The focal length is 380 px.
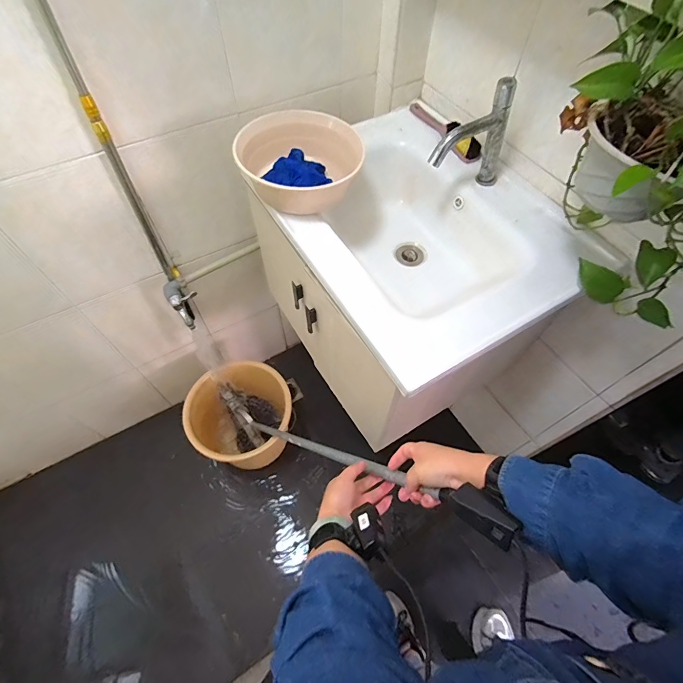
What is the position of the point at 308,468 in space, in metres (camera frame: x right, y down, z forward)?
(-0.119, 0.450, 1.361)

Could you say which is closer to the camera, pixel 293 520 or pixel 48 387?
pixel 48 387

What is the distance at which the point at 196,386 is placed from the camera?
1.16 m

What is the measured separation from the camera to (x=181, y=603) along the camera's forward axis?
3.783 feet

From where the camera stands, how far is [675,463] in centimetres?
126.2

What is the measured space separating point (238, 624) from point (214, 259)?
1.04 metres

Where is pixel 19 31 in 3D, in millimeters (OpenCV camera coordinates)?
(-444, -428, 528)

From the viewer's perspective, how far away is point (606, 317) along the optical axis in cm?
74.3

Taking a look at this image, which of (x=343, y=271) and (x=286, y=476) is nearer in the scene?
(x=343, y=271)

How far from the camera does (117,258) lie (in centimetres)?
89.0

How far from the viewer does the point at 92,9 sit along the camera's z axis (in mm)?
559

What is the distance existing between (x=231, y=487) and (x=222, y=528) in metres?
0.13

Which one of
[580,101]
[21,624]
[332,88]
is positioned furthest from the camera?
[21,624]

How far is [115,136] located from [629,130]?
0.79 metres

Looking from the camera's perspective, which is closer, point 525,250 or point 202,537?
point 525,250

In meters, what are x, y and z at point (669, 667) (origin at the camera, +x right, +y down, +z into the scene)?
(0.196, 0.195, 0.229)

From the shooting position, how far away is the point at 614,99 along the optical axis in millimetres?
449

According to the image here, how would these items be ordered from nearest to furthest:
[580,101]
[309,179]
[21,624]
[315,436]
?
[580,101] → [309,179] → [21,624] → [315,436]

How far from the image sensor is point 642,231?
647 mm

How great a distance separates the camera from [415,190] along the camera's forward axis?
2.793ft

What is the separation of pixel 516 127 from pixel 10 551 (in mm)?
1681

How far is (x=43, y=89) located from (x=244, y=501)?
120.1cm

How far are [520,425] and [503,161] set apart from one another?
2.500 ft
